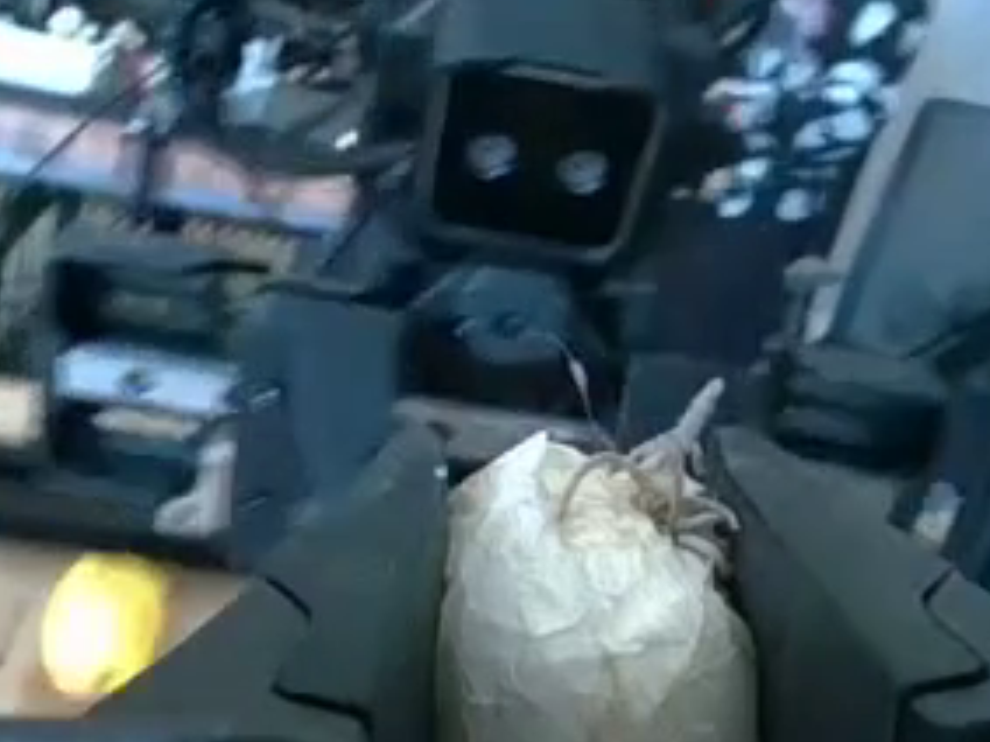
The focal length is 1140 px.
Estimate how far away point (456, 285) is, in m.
0.23
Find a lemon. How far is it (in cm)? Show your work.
Location: (99, 614)
Edges: (43, 628), (162, 628)
Size in the image = 162 - 43 = 119 px
Physical size: about 4.7 cm
Distance from the camera = focal length * physical size / size in the image = 1140 * 4.7 / 119 = 45.0 cm
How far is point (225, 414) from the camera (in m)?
0.22
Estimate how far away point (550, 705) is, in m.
0.08
